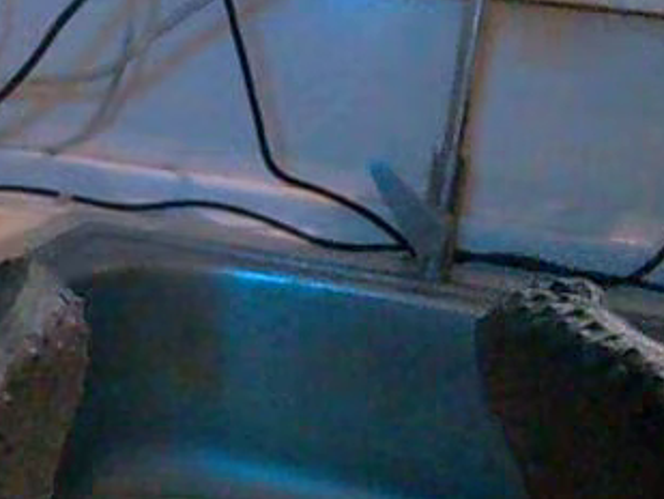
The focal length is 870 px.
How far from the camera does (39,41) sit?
2.162 feet

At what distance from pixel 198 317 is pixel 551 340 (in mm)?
519

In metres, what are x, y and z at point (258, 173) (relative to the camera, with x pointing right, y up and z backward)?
(-0.059, 0.061, -0.682)

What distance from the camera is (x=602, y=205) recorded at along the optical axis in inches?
26.23

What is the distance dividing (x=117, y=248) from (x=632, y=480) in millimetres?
546

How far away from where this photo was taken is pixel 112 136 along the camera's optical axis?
684 millimetres

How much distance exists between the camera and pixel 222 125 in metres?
0.671

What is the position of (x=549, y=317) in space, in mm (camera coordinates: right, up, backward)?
(23, -7, -94)

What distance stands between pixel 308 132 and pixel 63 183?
0.207 meters

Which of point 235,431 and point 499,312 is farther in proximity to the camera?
point 235,431

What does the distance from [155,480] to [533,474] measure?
0.539 metres

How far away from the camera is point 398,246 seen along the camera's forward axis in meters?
0.665

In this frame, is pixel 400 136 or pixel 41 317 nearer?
pixel 41 317

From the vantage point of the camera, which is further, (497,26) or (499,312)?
(497,26)

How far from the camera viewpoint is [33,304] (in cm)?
8.8

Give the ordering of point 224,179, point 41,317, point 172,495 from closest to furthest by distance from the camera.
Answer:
1. point 41,317
2. point 172,495
3. point 224,179

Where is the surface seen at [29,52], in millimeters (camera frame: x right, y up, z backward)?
(-241, 157, -661)

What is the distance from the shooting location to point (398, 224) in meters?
0.618

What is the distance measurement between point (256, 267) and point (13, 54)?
26.8cm

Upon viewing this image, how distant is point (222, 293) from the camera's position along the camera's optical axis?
59.7 cm

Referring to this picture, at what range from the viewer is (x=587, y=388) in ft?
0.279

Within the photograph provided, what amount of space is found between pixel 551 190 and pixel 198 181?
0.271 metres

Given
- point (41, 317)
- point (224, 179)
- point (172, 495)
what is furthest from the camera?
point (224, 179)
